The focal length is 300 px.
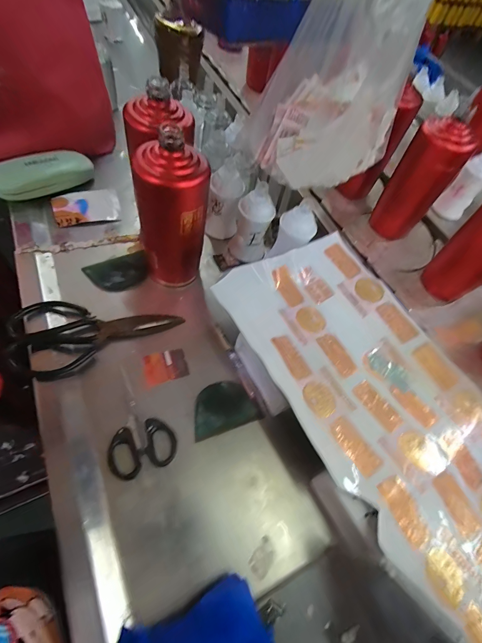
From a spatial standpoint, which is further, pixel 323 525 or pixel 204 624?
pixel 323 525

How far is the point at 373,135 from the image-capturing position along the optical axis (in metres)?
0.367

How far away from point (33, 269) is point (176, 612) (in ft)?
1.430

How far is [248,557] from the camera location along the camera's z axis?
274 millimetres

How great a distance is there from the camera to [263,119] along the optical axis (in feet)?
1.092

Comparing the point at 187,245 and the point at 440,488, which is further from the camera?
the point at 187,245

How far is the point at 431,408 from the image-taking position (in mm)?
343

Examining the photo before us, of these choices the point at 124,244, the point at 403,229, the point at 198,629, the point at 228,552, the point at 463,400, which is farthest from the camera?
the point at 403,229

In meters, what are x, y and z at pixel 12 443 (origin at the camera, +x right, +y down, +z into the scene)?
(-0.486, 0.261, 0.618)

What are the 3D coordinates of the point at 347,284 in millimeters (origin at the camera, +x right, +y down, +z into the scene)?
(154, -52, 429)

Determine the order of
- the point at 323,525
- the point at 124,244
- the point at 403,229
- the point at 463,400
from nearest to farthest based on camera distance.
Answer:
the point at 323,525 < the point at 463,400 < the point at 124,244 < the point at 403,229

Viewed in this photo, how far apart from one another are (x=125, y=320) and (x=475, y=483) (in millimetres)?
449

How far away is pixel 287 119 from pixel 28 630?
0.510 m

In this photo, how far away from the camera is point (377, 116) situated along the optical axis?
339 mm

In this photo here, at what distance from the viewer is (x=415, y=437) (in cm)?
31.6

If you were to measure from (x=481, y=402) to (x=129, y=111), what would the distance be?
53.9 centimetres

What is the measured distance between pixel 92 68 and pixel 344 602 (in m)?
0.818

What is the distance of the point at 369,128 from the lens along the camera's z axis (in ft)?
1.149

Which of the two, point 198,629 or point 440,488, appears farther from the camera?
point 440,488

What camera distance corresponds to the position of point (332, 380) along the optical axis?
34.6 centimetres

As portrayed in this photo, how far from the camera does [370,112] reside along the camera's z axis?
1.069 ft

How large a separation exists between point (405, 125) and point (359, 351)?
39.7 centimetres

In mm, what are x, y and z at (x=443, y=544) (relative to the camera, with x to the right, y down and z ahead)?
(189, 209, 263)
